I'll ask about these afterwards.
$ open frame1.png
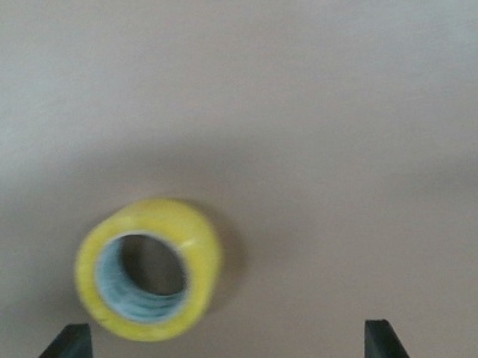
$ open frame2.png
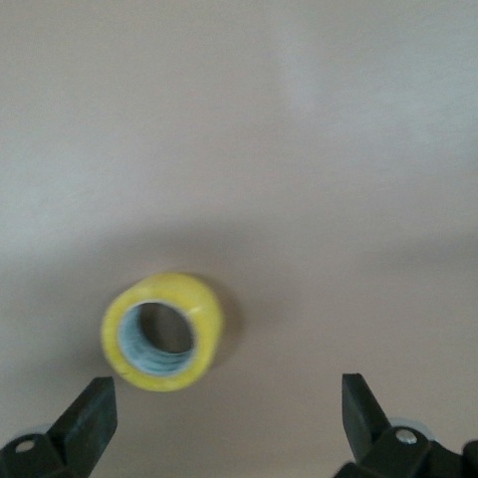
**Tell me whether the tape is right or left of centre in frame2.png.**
Left

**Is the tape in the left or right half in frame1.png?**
Left

